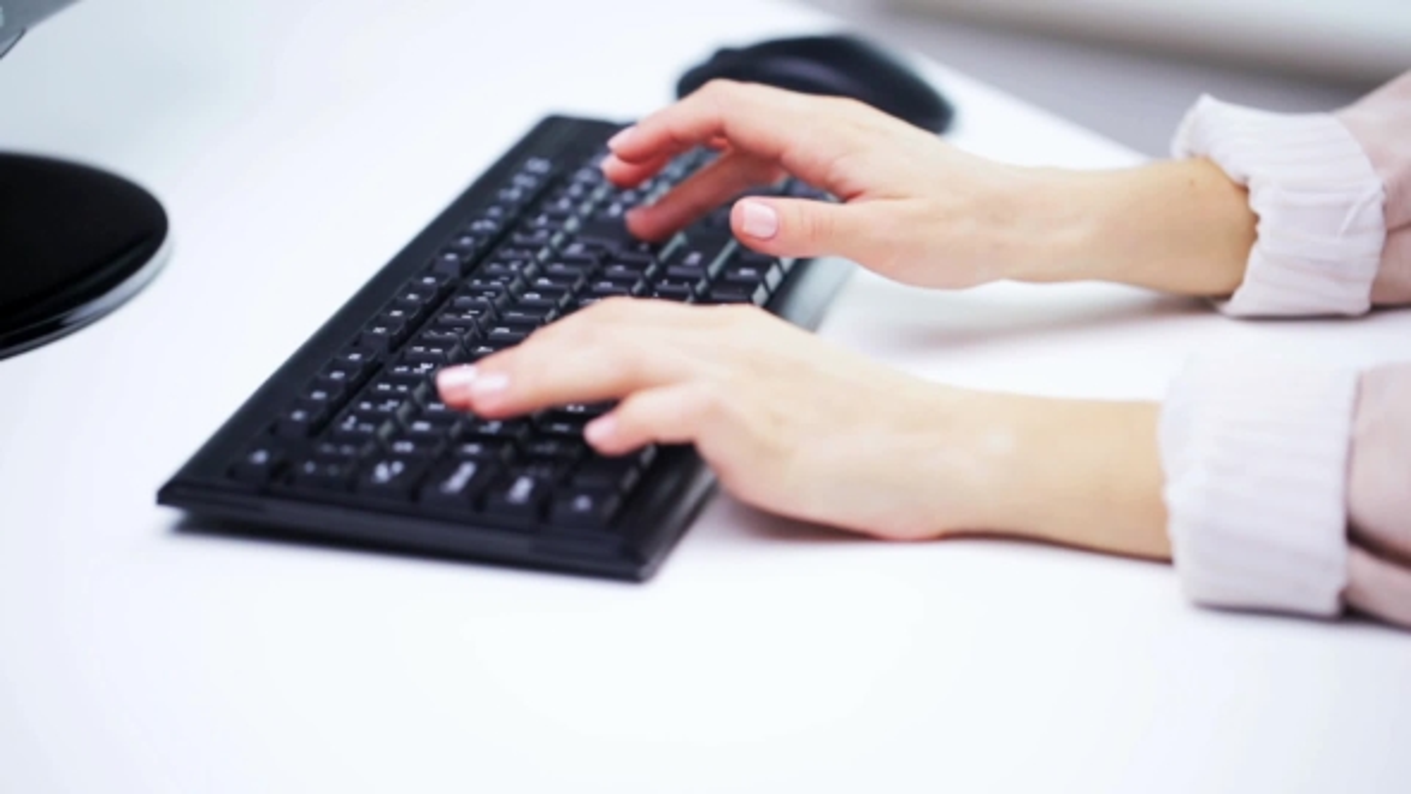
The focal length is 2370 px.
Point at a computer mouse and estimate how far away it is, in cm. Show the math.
Location: (831, 75)
Edge pixels: (689, 70), (950, 104)
Size in pixels = sqrt((950 - 689)^2 + (104 - 70)^2) = 263 px
True size ≈ 10.9 cm
Depth = focal length * true size / size in pixels = 2370 * 10.9 / 263 = 98.2 cm
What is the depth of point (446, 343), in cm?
74.1
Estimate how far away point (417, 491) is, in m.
0.67
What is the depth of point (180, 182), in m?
0.93
